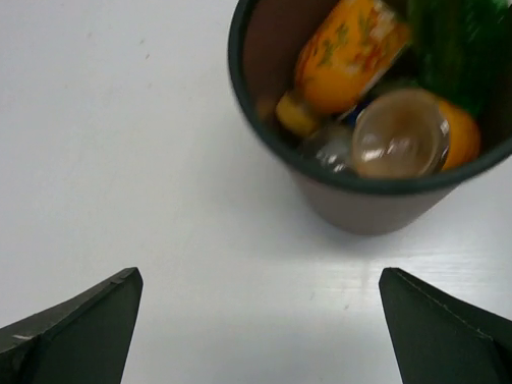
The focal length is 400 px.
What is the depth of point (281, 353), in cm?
43.6
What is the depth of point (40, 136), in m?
0.57
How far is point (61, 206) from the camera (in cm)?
53.5
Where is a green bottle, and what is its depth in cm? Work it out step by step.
Position in the image: (457, 2)
Endpoints: (413, 41), (506, 41)
Size in the image = 506 - 413 = 93 px
True size ≈ 6.2 cm
Distance from the camera = focal length · true size / size in the image = 400 · 6.2 / 93 = 26.7 cm
